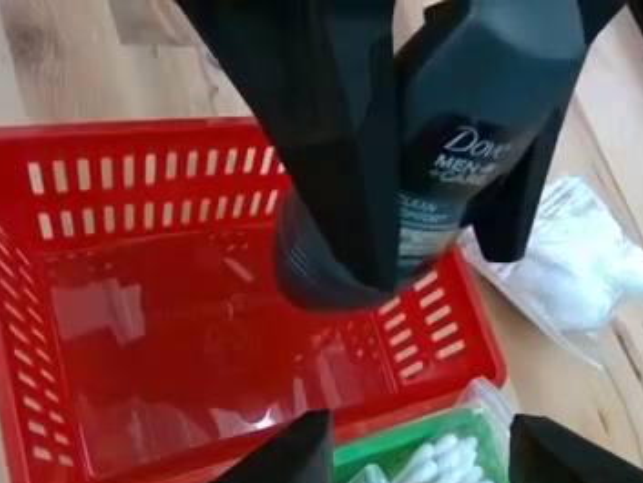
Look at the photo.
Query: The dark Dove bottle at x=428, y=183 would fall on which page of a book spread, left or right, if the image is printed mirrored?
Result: left
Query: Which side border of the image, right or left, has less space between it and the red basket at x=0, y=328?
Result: left
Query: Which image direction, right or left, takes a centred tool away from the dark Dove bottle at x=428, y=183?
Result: left
